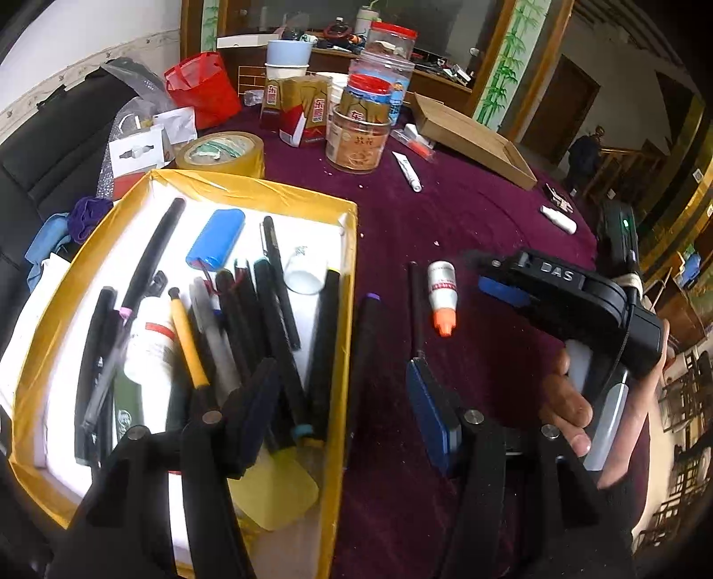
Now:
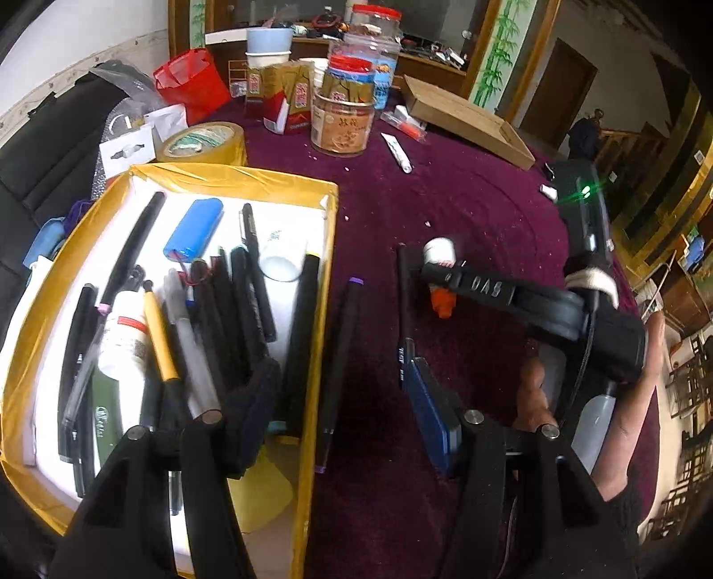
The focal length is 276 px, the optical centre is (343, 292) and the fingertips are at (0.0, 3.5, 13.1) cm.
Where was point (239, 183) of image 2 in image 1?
[260, 196]
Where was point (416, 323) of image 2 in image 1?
[426, 338]
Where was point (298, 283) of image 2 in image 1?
[319, 296]
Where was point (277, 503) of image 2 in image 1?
[303, 502]
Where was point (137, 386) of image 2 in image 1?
[161, 390]
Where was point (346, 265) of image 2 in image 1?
[362, 281]
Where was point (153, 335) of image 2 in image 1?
[182, 342]
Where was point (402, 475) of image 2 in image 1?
[414, 477]
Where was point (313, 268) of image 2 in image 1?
[334, 283]
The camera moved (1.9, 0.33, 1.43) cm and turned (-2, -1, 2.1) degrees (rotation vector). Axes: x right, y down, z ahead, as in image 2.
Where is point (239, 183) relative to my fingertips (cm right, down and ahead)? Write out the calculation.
Match in image 1: (260, 196)
Lens distortion: too large to triangulate
Depth: about 23.5 cm
Right of the camera: about -9.9 cm
Down from the camera: about -10.4 cm
Offset = (right, down, depth) - fingertips = (-9.9, -10.4, 23.5) - (0.0, 3.5, 13.1) = (-9.9, -13.9, 10.4) cm
Between the fingers? no
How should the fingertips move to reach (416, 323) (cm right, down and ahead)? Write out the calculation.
Match in image 1: (426, 338)
Lens distortion: too large to triangulate
Depth: about 21.6 cm
Right of the camera: about 5.9 cm
Down from the camera: about 2.5 cm
Offset = (right, down, depth) - fingertips = (5.9, 2.5, 21.6) - (0.0, 3.5, 13.1) = (5.9, -1.0, 8.5) cm
Between the fingers? no
